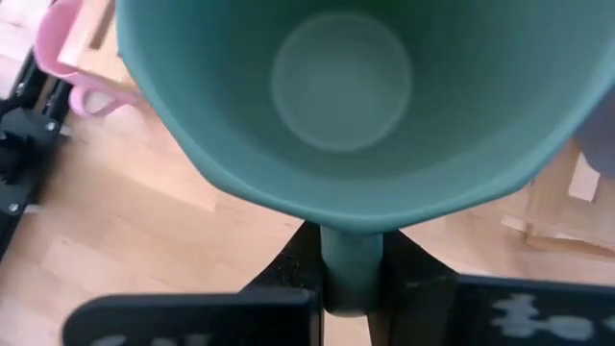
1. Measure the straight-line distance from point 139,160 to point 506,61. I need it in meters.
0.396 meters or so.
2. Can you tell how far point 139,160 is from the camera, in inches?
About 15.0 inches.
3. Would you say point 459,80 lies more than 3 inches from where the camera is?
yes
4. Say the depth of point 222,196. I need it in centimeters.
About 35.3 centimeters.
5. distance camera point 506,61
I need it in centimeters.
Depth: 8.7 centimeters.
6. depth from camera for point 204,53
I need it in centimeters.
Its depth is about 9.1 centimeters.
